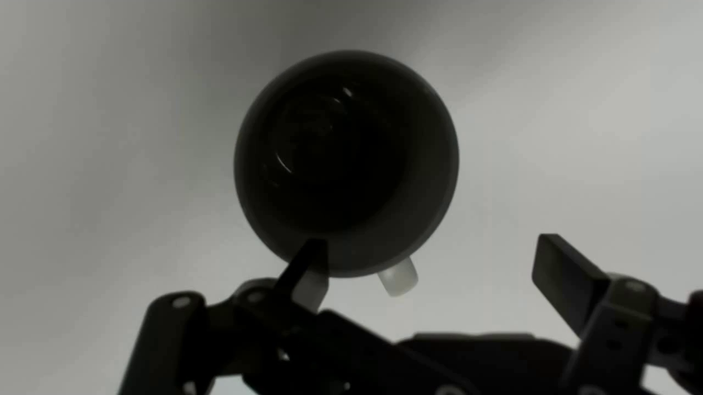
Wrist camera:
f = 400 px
Okay, the point at [469, 74] versus the point at [666, 293]: which one's closer to the camera?
Answer:
The point at [469, 74]
Work out how far the point at [45, 69] is from the camera's viewpoint.
Answer:
9.1 in
Depth of the point at [592, 151] from the viewer?
Answer:
12.4 in
Find the real distance, not the image one, between the point at [469, 74] and the point at [45, 69].
Answer:
10.3 in
What distance is the point at [541, 46] from the camera at?
Answer:
11.2 in
Which is farther out, the point at [260, 277] or the point at [201, 302]?
Answer:
The point at [260, 277]
In the actual world, the point at [666, 293] is how far from the point at [592, 151]?
Answer:
6.6 in
How much is the distance from the point at [201, 302] to the point at [541, 46]?
Answer:
11.1 in
